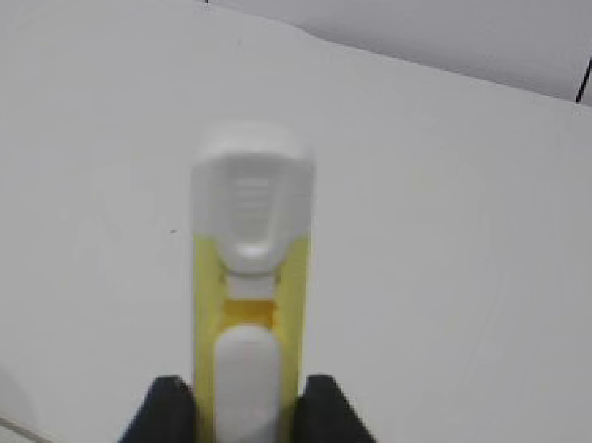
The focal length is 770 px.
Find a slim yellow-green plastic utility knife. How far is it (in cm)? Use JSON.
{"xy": [251, 178], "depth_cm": 8.9}
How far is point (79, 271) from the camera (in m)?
0.419
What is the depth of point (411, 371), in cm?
37.4
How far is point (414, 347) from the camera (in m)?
0.390
